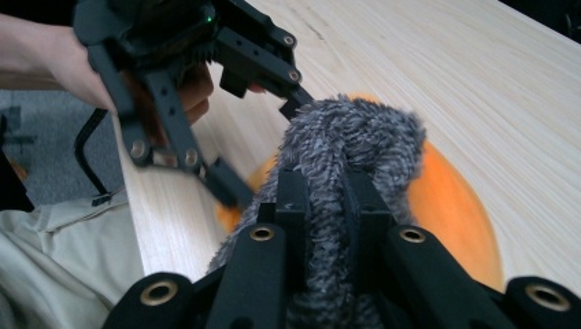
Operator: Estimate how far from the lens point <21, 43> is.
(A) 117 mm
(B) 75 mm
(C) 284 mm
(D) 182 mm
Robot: D
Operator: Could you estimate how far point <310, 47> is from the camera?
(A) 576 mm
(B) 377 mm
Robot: B
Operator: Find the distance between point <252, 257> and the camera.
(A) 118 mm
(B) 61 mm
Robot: B
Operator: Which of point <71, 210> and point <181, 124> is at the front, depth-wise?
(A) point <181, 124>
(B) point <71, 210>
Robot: A
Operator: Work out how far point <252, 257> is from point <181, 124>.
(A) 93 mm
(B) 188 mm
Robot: A
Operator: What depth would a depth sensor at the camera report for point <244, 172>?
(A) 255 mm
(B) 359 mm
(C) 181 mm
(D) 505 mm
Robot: A
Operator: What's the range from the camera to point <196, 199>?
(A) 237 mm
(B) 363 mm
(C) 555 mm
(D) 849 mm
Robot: A
